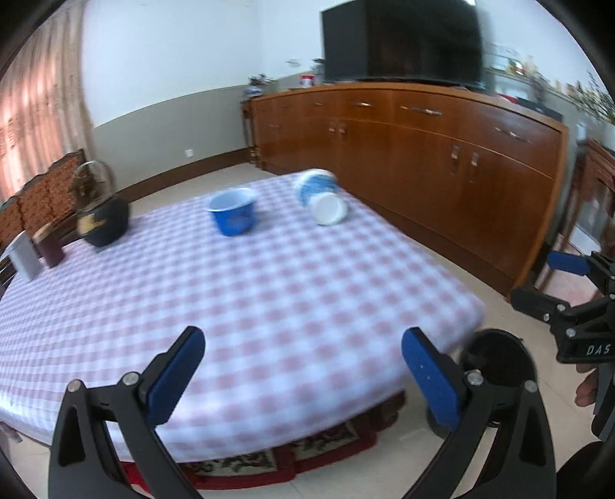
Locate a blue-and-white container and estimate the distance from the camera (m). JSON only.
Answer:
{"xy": [321, 198], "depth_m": 0.328}

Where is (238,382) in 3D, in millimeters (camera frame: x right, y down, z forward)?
(-51, 99, 169)

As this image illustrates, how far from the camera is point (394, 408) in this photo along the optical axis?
1.238ft

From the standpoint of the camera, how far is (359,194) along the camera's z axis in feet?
4.274

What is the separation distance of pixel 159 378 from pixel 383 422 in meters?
0.483

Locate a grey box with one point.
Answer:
(24, 255)

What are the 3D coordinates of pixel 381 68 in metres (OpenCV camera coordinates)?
(0.482, -1.148, 0.977)

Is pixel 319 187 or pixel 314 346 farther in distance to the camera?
pixel 319 187

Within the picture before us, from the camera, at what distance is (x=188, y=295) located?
0.842ft

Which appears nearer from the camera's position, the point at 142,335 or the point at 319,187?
the point at 142,335

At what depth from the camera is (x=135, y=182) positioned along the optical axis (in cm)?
199.4

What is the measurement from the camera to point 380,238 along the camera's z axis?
1.035ft

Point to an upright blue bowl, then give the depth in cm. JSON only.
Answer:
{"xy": [231, 211], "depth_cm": 32.3}

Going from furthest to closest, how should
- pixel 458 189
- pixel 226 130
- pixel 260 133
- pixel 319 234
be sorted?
pixel 226 130 > pixel 260 133 > pixel 458 189 > pixel 319 234

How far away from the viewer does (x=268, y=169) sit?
2.139 meters

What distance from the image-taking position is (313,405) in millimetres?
157

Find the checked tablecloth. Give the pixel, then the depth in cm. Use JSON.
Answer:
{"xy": [269, 292], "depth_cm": 25.2}

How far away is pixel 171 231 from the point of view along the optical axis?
1.299ft

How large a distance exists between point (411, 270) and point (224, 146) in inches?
106.16

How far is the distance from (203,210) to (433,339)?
0.460 m

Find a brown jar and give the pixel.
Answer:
(48, 246)

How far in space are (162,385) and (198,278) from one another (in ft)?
0.762

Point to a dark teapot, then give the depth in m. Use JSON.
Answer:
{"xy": [102, 223], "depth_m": 0.352}
